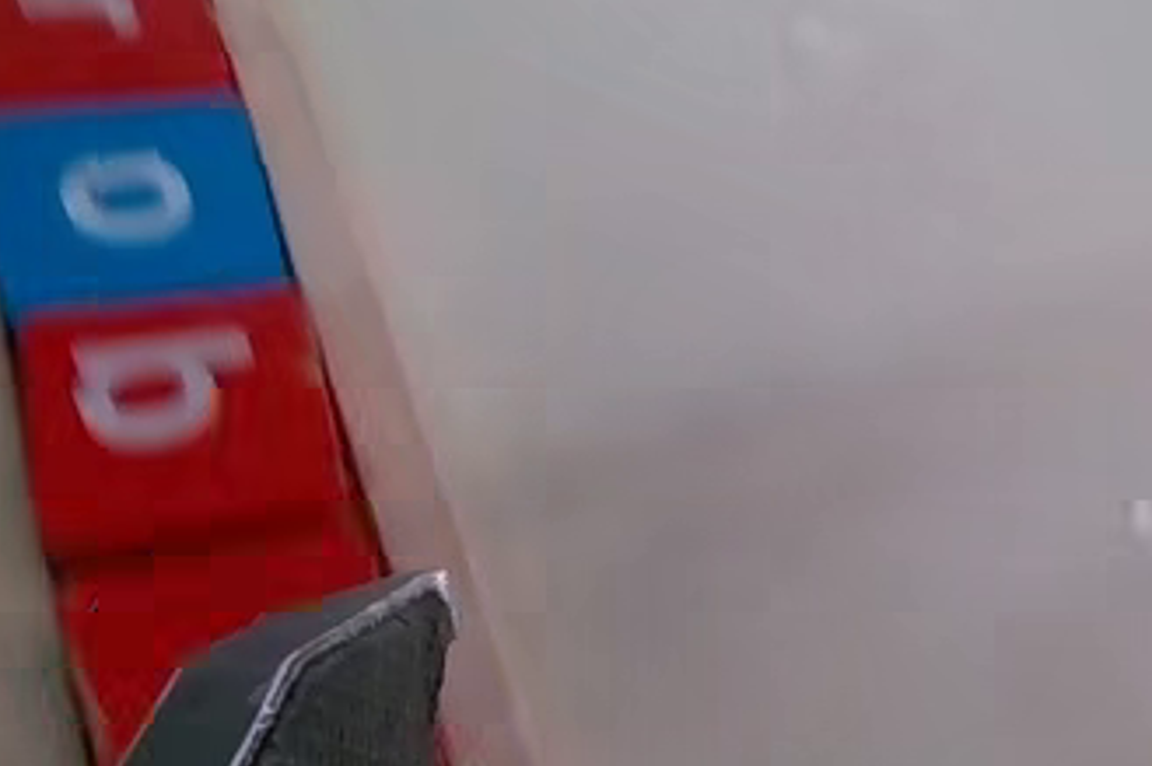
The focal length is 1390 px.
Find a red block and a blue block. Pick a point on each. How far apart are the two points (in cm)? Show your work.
Red block: pixel (176, 417), depth ~ 15.0 cm
Blue block: pixel (113, 204), depth ~ 16.4 cm
Gap across the image ~ 3.0 cm
Depth gap = 16.4 - 15.0 = 1.4 cm
Distance = sqrt(gap across the image**2 + depth gap**2) = sqrt(3.0**2 + 1.4**2) = 3.3 cm
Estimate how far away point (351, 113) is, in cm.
19.0
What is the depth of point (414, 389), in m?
0.17
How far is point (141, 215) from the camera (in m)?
0.16
